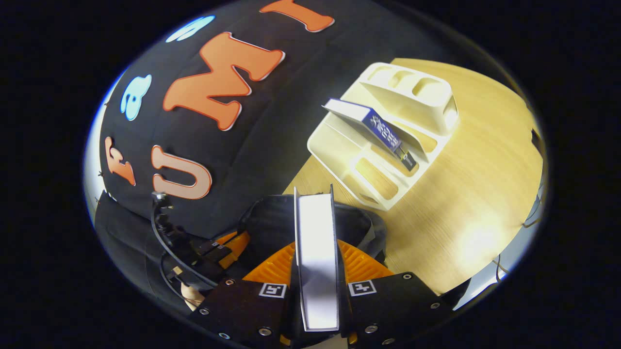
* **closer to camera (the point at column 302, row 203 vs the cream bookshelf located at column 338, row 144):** point at column 302, row 203
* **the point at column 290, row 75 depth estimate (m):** 0.410
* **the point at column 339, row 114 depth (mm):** 284
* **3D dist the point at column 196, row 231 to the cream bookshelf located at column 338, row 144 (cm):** 103.1
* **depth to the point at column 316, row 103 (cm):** 52.8
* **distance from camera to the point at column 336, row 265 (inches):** 4.1
